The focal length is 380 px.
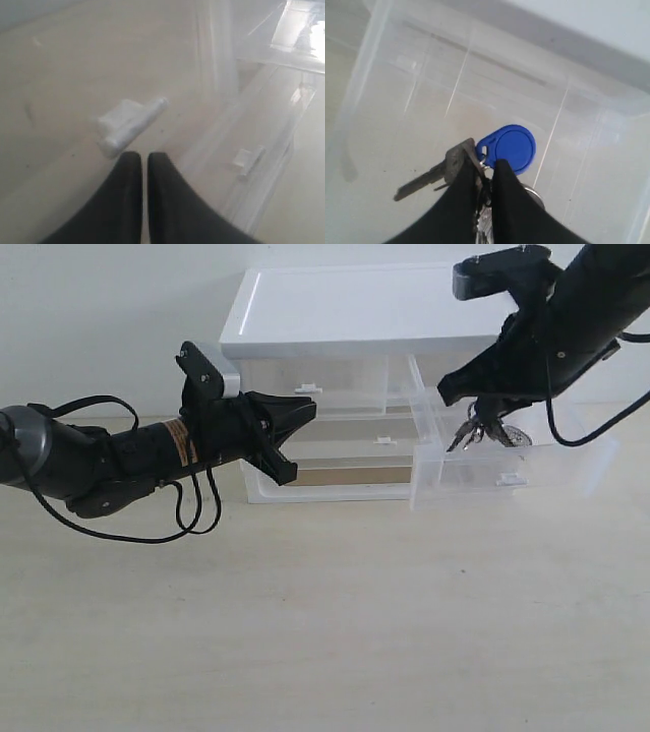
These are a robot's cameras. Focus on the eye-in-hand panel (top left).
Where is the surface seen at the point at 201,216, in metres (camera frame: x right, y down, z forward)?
(0.008, 0.019, 0.078)

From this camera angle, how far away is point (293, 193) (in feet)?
1.07

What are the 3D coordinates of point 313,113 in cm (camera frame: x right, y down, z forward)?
(16.3, -1.0, 42.2)

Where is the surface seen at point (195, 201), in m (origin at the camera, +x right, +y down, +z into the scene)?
(0.007, 0.017, 0.085)

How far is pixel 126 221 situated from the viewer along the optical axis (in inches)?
3.09

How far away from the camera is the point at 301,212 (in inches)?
12.22

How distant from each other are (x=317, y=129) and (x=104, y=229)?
1.202 ft

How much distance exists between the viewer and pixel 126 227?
77 millimetres

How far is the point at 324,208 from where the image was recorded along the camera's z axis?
310 millimetres

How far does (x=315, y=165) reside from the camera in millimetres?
354

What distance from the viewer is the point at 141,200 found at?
0.331 ft

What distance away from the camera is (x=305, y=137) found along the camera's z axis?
389mm

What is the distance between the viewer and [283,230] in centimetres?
29.8
